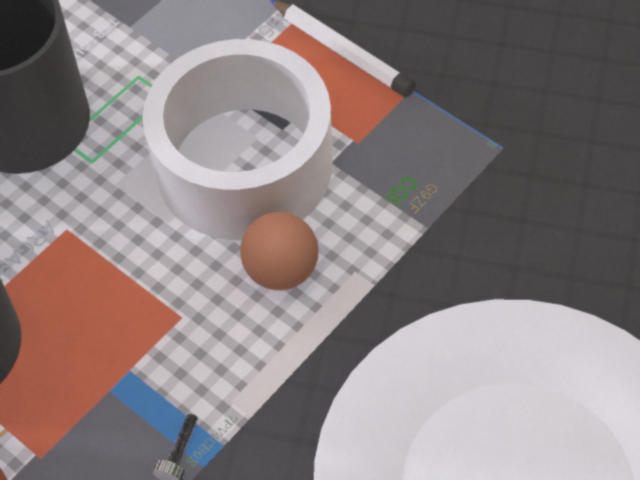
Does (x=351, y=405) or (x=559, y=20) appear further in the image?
(x=559, y=20)

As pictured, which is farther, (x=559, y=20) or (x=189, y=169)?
(x=559, y=20)

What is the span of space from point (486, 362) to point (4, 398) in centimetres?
23.8

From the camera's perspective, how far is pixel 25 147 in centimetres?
72.8

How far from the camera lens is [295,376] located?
678 millimetres

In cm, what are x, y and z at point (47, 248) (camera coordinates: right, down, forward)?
(-14.4, 0.4, 72.1)

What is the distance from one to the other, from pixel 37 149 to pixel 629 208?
1.040 feet

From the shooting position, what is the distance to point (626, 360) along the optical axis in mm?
662

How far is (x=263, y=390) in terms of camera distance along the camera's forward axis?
674 mm

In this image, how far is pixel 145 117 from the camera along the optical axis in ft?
2.312

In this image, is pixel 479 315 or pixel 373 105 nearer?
pixel 479 315

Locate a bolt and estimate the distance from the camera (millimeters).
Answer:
(177, 452), 648 millimeters

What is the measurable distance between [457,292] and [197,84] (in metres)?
0.178

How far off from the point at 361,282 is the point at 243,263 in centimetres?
6.3

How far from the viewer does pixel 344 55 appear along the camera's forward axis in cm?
77.6

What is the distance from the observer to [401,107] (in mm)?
763

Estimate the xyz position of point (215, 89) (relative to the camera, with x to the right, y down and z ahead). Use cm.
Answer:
(-5.7, -8.2, 74.5)

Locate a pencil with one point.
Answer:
[347,49]

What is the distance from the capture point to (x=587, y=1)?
0.800 metres
